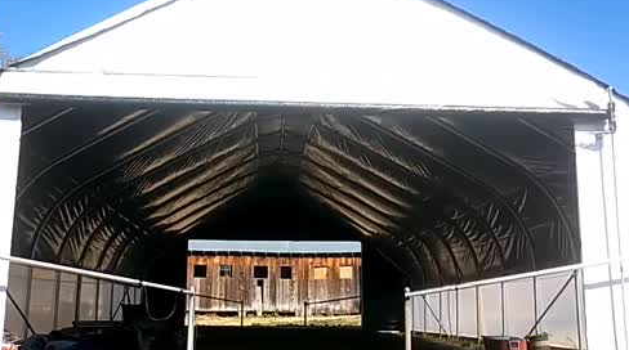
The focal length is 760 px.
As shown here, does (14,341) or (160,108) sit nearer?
(160,108)

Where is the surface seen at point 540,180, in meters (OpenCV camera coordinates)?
(3.16, 0.08, 10.79)

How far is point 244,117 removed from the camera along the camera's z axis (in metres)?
10.7

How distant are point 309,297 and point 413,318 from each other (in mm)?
9658

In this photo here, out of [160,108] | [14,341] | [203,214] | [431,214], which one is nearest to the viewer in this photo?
[160,108]

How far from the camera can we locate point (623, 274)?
8279 mm

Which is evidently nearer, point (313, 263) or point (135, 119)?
point (135, 119)

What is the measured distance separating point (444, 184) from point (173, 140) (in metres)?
4.77

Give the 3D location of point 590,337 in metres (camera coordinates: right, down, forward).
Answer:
(2.92, 1.72, 8.15)

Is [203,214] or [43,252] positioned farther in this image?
[203,214]

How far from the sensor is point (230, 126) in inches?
440

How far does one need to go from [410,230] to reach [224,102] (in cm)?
1136

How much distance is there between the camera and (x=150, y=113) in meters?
9.55

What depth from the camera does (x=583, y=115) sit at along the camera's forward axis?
866 cm

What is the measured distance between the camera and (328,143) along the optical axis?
12.4 m

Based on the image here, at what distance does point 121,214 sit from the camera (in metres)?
16.2

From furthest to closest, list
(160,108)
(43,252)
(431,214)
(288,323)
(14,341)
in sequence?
1. (288,323)
2. (431,214)
3. (43,252)
4. (14,341)
5. (160,108)

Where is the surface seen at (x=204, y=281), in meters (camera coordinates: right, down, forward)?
(-4.55, 4.39, 31.36)

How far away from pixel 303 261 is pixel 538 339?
69.6 feet

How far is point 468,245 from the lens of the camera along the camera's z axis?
53.4 feet

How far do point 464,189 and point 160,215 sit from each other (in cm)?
803

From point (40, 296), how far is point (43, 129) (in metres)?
5.25

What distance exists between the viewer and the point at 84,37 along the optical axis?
8.33m
